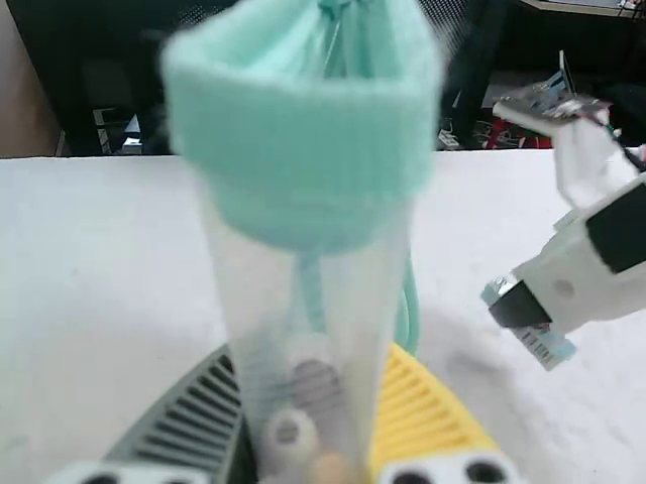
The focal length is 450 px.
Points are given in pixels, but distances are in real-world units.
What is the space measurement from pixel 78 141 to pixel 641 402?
137.8 centimetres

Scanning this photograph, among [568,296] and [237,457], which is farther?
[568,296]

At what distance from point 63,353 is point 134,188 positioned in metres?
0.193

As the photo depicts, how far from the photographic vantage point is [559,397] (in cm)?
28.7

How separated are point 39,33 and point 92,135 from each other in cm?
27.7

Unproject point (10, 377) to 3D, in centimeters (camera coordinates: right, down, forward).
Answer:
(-18.1, 7.9, 26.4)

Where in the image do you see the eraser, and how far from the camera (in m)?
(533, 341), 0.263 m

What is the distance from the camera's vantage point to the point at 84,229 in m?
0.376

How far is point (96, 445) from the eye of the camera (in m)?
0.238

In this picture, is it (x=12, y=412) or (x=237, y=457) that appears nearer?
(x=237, y=457)

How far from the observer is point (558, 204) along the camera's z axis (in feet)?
1.576

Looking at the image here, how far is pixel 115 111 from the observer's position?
1.276m

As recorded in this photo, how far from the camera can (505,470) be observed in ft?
0.345

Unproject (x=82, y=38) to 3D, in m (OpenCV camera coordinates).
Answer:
(-0.612, -0.514, 1.161)

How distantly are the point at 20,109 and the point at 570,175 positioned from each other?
45.02 inches

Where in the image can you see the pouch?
[303, 151]

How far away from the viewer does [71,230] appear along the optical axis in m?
0.375

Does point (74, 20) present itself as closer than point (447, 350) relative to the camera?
No

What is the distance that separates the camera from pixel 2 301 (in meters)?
0.308
